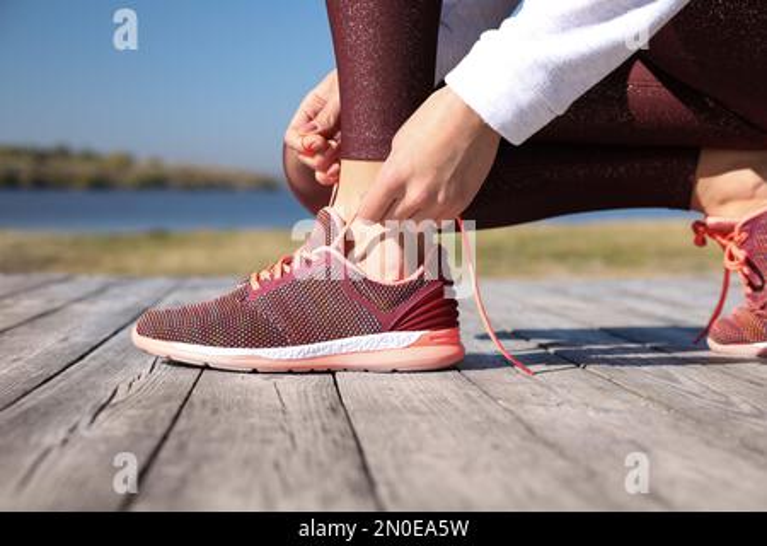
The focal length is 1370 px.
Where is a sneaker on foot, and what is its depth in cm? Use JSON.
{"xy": [314, 318], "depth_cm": 111.4}
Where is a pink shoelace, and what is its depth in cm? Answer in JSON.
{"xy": [481, 304], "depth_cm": 112.3}
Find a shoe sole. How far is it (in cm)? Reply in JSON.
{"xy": [322, 352], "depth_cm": 111.7}
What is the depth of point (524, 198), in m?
1.212
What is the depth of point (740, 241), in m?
1.193
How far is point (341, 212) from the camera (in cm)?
111.5
